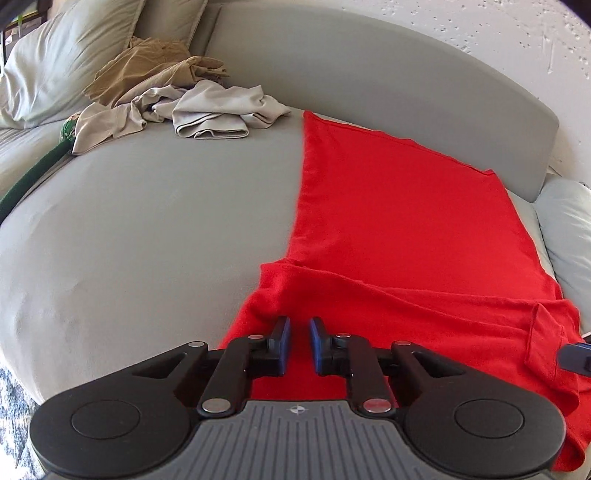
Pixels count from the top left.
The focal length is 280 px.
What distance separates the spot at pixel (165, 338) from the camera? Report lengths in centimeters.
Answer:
14.8 centimeters
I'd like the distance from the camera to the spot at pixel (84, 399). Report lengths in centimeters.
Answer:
4.9 centimeters
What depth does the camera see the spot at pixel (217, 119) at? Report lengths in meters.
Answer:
0.356 meters
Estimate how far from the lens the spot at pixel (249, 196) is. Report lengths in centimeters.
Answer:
26.6 centimeters
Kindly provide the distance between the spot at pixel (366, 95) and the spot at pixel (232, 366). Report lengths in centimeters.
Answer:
55.5 centimeters
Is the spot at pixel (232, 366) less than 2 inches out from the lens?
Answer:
no
